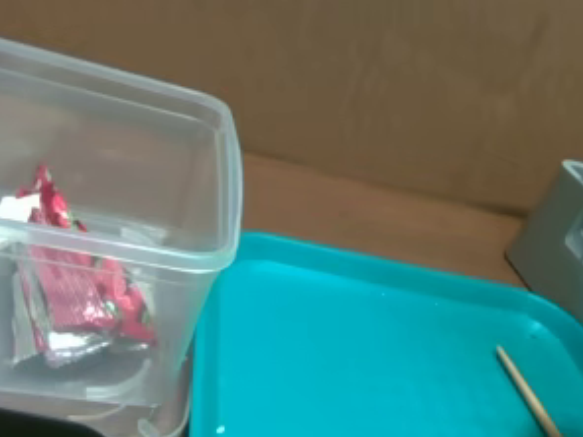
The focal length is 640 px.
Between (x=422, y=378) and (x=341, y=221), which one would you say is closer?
(x=422, y=378)

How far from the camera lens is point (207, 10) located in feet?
1.839

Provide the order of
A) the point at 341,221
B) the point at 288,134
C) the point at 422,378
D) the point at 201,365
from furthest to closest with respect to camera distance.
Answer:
the point at 288,134, the point at 341,221, the point at 422,378, the point at 201,365

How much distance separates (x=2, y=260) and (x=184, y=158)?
0.163m

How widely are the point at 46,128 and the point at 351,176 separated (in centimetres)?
32.4

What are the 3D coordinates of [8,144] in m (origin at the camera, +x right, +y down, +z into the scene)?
(-0.170, -0.044, 0.404)

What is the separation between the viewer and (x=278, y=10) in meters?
0.565

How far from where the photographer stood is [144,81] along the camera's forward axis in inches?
15.60

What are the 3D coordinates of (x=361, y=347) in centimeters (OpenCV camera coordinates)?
(4.5, 8.3, 40.5)

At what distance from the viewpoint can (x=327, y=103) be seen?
609mm

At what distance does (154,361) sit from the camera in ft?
0.980

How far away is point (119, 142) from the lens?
1.339 ft

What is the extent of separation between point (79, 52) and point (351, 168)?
26.8 cm

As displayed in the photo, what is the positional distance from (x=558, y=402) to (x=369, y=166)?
31.0 cm

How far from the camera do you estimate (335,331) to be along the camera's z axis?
0.410 meters

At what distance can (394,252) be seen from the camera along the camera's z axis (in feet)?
1.764

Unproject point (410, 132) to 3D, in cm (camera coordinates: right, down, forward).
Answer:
(11.9, -8.4, 63.3)

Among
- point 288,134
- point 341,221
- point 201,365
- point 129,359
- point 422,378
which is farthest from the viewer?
point 288,134

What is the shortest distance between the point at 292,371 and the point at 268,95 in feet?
1.014

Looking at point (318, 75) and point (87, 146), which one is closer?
point (87, 146)

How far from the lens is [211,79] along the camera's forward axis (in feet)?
1.933

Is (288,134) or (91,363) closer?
(91,363)

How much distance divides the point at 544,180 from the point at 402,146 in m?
0.169
